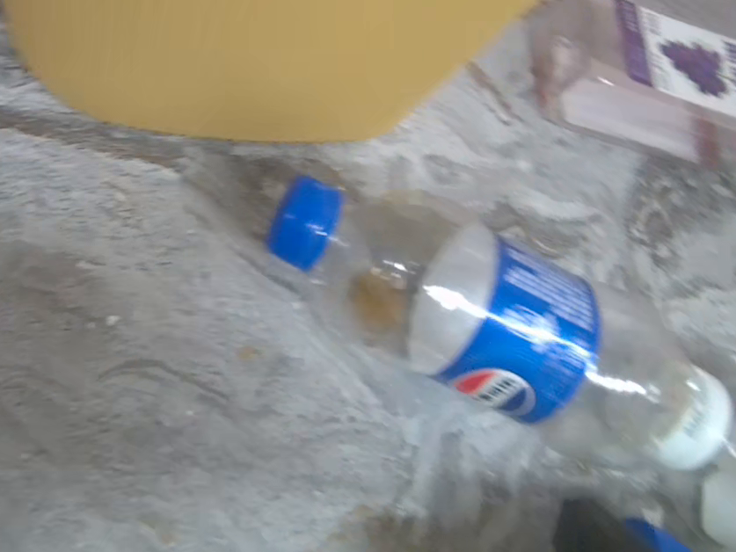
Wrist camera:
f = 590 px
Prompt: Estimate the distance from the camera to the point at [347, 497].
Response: 22.9 cm

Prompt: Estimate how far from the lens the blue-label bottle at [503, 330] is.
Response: 21.1 cm

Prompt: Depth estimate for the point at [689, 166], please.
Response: 37.7 cm

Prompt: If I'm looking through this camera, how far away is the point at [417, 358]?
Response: 22.5 cm

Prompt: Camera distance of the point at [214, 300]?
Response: 22.5 cm

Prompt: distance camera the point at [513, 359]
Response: 21.5 cm

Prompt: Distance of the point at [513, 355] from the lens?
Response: 21.4 cm

